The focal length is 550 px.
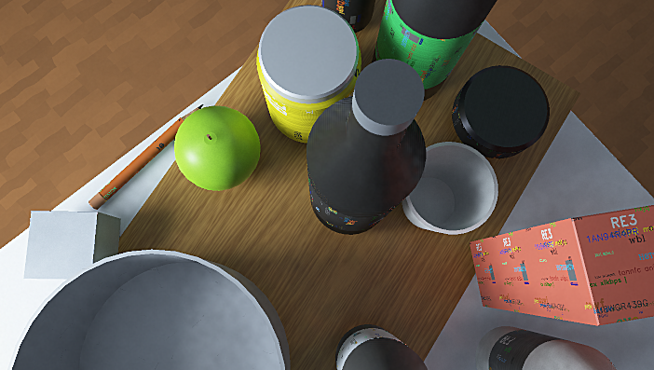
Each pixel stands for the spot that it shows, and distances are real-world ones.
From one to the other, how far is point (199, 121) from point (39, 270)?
18.3 cm

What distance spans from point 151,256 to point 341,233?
178 mm

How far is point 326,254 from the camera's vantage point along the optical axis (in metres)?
0.523

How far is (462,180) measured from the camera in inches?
19.71

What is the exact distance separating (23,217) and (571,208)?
1072mm

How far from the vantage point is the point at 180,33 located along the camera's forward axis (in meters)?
1.228

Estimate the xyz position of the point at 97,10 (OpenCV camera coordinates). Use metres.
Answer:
(-0.522, -0.396, 1.234)

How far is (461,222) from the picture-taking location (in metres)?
0.480

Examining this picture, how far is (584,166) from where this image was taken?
54.3 cm

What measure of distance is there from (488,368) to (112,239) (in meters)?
0.351

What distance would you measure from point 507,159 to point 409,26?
0.666 ft

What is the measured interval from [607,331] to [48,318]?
48.2cm

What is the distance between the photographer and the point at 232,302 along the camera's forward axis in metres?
0.511

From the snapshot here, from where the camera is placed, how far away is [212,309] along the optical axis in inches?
20.05

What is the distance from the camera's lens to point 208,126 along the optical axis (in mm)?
470

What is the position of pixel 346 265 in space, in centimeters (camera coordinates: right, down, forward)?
(1.8, 7.5, 52.2)

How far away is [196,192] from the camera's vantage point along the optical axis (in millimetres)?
531

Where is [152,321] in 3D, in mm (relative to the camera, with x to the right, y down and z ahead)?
(-160, 125, 507)
